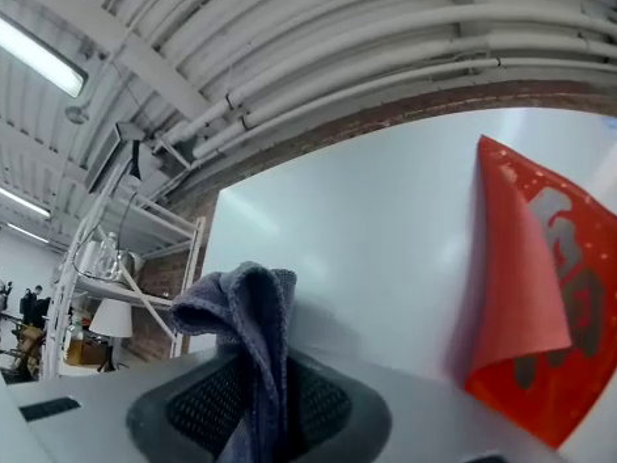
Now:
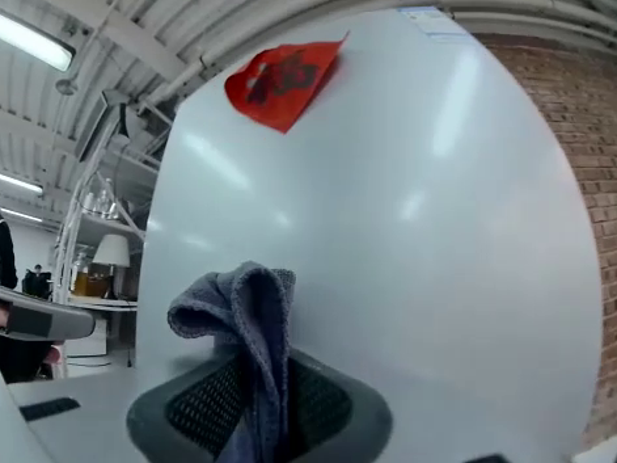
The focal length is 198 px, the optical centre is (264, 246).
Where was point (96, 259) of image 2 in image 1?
[92, 326]
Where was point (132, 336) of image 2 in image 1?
hidden
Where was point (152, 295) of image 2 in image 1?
out of view
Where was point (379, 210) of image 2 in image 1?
out of view
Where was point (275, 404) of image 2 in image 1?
on the gripper
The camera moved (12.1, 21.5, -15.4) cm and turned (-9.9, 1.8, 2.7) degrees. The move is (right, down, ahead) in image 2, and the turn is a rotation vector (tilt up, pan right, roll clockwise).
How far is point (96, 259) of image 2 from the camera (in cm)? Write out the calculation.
Same point in image 1: (92, 326)
Lens distortion: too large to triangulate
Depth: about 88.7 cm
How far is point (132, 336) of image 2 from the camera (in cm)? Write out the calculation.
Same point in image 1: hidden, so can't triangulate
Depth: about 147.7 cm
